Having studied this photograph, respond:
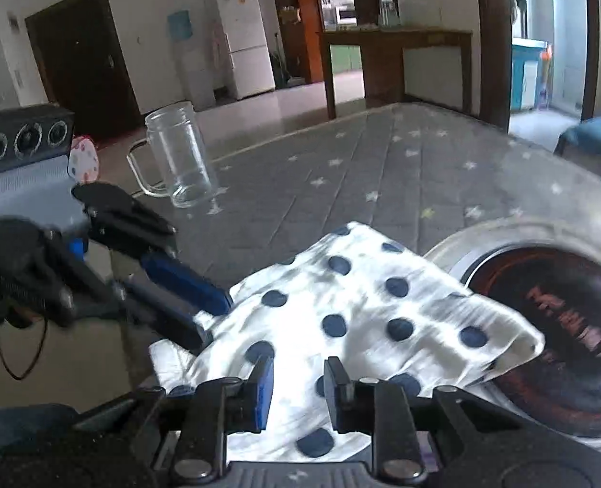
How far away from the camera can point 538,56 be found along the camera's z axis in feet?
8.040

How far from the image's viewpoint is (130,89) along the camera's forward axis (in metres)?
3.717

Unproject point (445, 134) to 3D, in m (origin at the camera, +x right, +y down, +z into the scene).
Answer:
(0.269, -0.210, 0.609)

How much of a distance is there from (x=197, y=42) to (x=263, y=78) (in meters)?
0.950

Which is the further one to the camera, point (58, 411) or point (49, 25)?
point (49, 25)

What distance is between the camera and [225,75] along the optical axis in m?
3.979

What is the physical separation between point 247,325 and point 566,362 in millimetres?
258

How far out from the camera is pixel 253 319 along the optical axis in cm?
24.3

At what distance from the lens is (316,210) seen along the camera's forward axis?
0.442 metres

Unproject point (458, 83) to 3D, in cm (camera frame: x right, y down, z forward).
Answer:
(113.6, -119.2, 223.4)

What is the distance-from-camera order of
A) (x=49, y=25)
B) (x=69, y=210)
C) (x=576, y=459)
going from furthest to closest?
1. (x=49, y=25)
2. (x=69, y=210)
3. (x=576, y=459)

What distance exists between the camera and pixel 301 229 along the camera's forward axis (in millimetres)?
413

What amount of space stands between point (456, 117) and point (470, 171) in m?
0.276

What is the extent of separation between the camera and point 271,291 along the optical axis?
26.6 cm

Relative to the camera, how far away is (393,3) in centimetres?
227.9

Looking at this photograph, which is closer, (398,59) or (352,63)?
(398,59)

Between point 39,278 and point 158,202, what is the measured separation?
1.366 feet

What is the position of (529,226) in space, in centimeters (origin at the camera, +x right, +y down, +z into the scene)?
(27.2, -2.7, 36.2)

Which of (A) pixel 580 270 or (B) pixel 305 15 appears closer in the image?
(A) pixel 580 270

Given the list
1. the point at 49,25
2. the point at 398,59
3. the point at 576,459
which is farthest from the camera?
the point at 49,25

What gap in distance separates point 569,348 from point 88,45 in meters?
4.763

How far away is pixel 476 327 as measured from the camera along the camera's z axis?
8.71 inches

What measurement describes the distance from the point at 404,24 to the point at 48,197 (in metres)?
2.889
